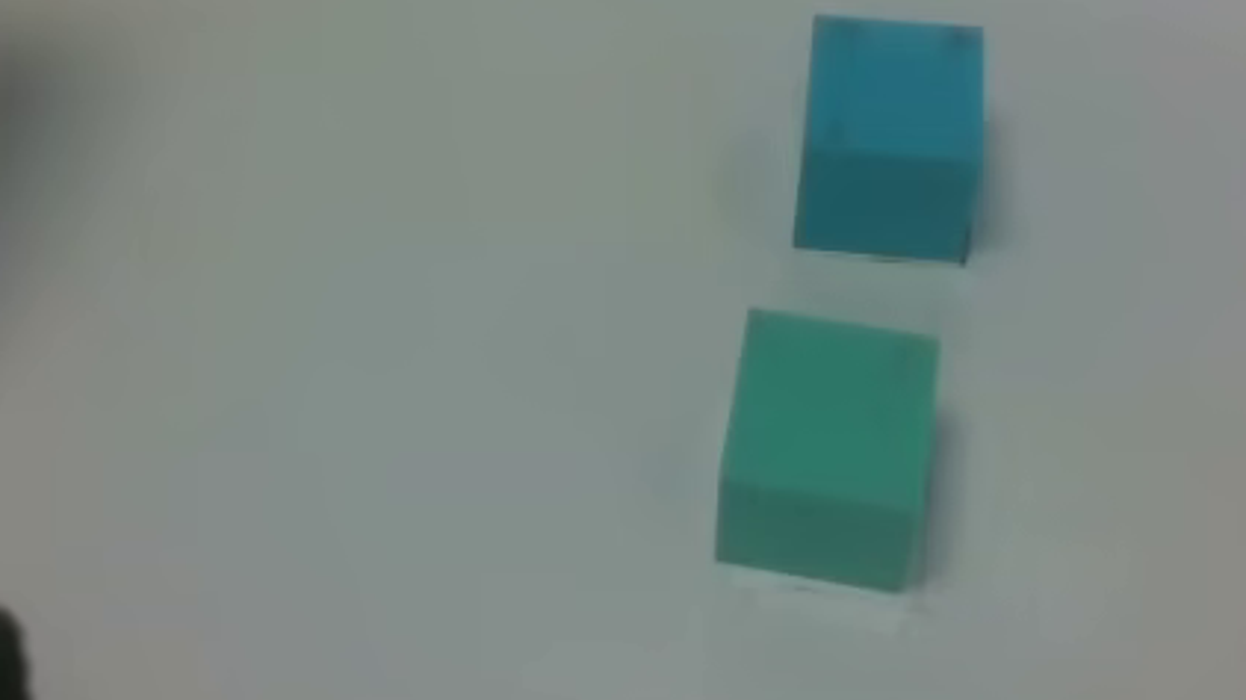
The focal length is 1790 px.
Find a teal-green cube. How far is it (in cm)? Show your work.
Location: (834, 400)
Edges: (811, 577), (851, 326)
Size in pixels = √((851 - 811)² + (577 - 326)²) = 254 px
Physical size ≈ 5.3 cm
Distance from the camera = focal length × physical size / size in pixels = 1790 × 5.3 / 254 = 37.4 cm
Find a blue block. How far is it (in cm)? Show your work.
Location: (893, 104)
Edges: (884, 254), (903, 24)
Size in pixels = √((903 - 884)² + (254 - 24)²) = 231 px
Physical size ≈ 5.4 cm
Distance from the camera = focal length × physical size / size in pixels = 1790 × 5.4 / 231 = 41.8 cm
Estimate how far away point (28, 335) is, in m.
0.423
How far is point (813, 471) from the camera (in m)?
0.355
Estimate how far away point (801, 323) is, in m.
0.376
